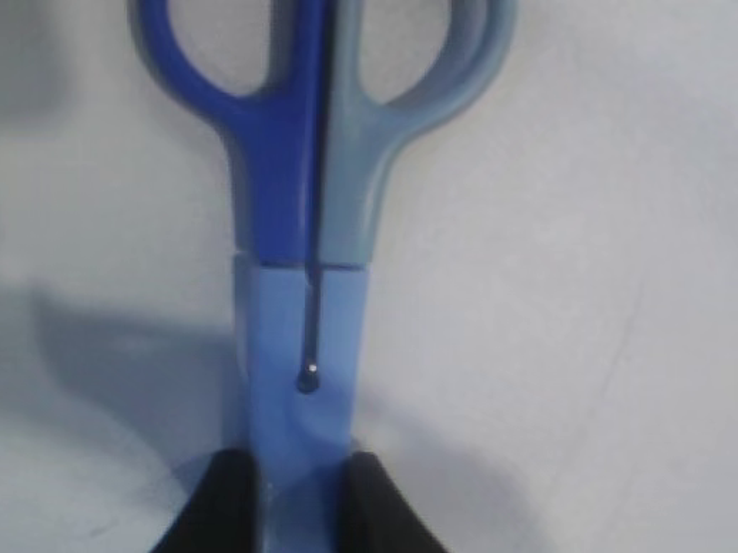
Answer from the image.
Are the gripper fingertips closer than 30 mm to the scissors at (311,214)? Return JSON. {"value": false}
